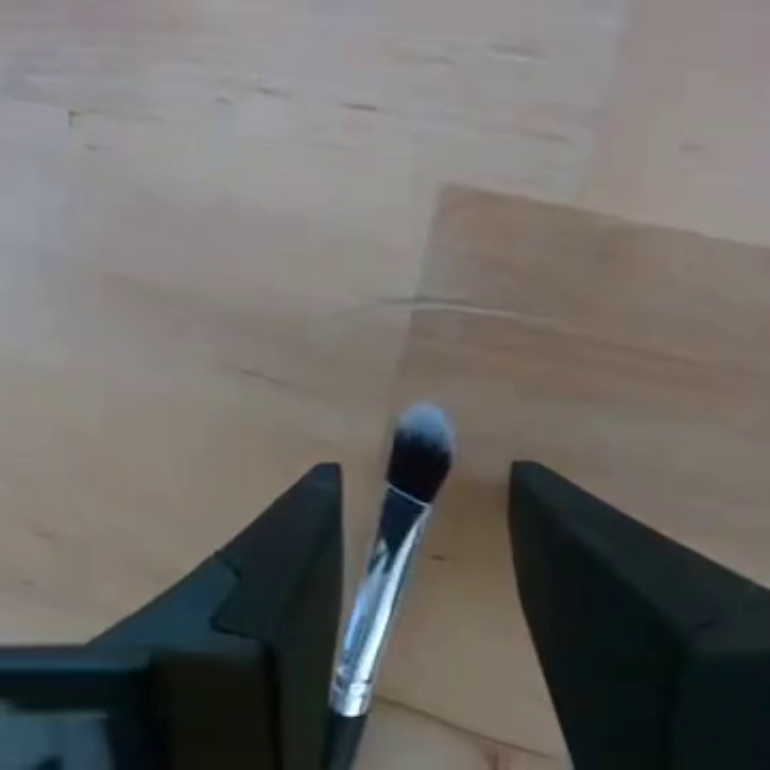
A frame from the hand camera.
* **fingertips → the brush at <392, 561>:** 0.016 meters
